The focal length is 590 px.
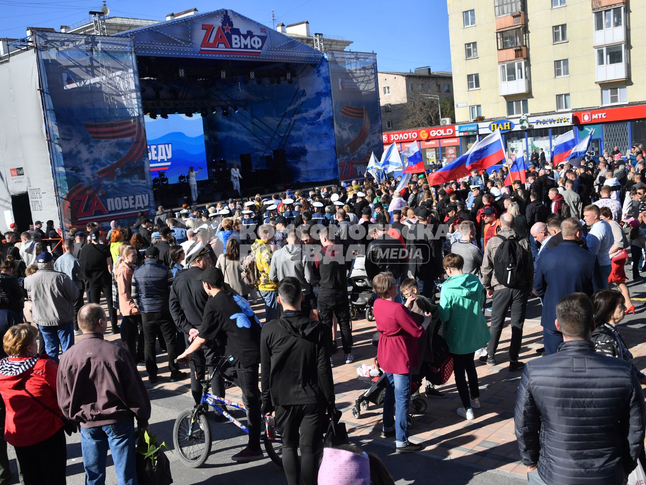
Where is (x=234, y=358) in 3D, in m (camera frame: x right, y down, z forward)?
(-0.75, 0.98, 5.01)

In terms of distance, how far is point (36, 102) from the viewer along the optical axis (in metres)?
17.2

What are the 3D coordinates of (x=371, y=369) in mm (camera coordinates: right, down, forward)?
(479, 1253, 5852)

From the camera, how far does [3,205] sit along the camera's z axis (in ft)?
66.2

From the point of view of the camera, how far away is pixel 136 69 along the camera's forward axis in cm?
1924

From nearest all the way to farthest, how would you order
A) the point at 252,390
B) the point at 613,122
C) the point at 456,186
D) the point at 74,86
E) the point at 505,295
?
the point at 252,390 < the point at 505,295 < the point at 456,186 < the point at 74,86 < the point at 613,122

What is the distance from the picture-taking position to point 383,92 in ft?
208

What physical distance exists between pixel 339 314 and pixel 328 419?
333 centimetres

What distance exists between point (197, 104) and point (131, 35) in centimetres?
890

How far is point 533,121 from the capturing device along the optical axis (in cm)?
3714

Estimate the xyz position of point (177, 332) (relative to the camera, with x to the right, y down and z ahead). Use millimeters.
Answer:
(-1858, 1152, 7532)

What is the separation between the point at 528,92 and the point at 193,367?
39.2 metres

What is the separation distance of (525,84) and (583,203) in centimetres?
2807

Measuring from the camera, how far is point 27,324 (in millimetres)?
4215

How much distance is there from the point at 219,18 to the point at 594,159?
61.6 feet

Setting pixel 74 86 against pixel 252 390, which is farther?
pixel 74 86

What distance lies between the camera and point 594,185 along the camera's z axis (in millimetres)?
15734

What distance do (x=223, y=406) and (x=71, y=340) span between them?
2659 millimetres

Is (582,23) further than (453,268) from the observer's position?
Yes

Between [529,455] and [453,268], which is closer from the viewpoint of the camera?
[529,455]

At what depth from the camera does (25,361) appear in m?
4.12

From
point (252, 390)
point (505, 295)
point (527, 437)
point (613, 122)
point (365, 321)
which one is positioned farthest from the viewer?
point (613, 122)

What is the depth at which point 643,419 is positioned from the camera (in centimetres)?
287
